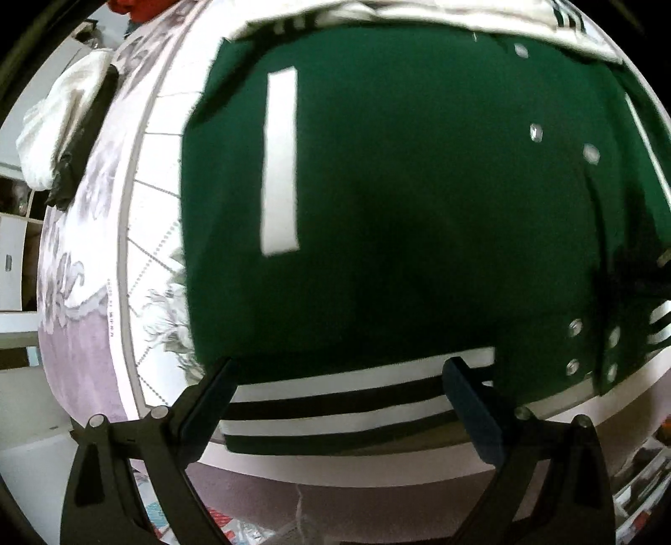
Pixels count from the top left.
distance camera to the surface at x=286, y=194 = 137 mm.
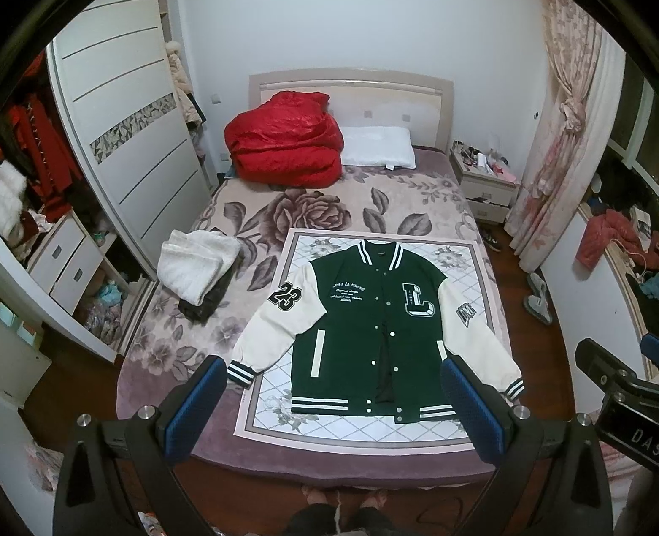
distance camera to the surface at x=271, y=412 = 654 mm.
